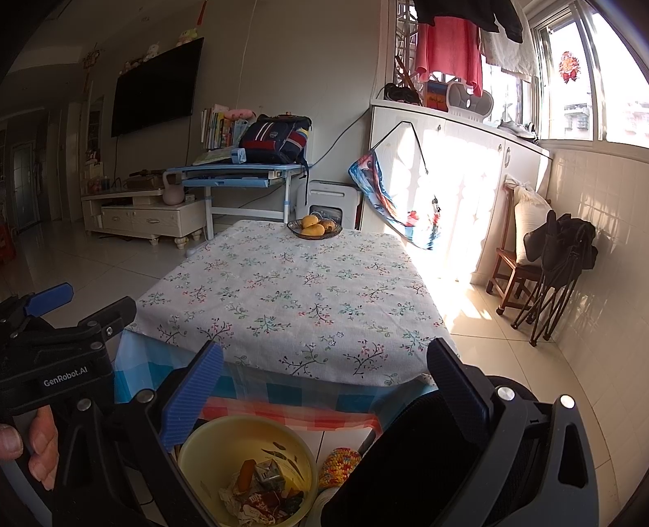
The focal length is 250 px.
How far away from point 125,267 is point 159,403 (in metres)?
1.72

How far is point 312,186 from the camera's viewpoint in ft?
4.53

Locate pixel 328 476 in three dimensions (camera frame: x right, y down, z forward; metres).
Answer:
(0.009, 0.440, 0.382)

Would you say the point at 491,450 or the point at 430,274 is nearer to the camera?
the point at 491,450

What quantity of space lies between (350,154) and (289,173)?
45.6cm

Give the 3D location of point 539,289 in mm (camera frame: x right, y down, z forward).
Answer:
(1105, 119, 935)

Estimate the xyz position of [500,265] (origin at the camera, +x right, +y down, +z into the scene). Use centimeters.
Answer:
(108.4, -0.1, 127.4)

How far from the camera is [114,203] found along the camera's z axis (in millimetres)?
1601

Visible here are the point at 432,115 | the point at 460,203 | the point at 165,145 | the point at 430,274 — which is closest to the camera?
the point at 432,115

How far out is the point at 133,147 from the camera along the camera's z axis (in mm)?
1691

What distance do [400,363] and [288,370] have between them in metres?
0.14

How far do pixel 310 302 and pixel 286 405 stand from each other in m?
0.18

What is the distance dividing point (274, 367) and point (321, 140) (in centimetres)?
150.3

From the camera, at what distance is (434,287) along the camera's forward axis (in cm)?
136.1

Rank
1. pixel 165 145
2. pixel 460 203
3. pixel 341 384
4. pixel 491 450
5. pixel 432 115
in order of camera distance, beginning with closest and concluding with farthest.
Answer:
pixel 491 450, pixel 341 384, pixel 432 115, pixel 460 203, pixel 165 145

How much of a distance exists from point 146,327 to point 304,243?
40.7 cm

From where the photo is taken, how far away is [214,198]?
1704 mm

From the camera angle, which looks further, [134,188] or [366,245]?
[134,188]

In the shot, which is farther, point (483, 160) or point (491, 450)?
point (483, 160)

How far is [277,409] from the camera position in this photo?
37.1 centimetres

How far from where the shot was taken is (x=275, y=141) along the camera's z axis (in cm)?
111.2

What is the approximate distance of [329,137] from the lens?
57.61 inches

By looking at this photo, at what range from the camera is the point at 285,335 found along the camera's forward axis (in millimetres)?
301
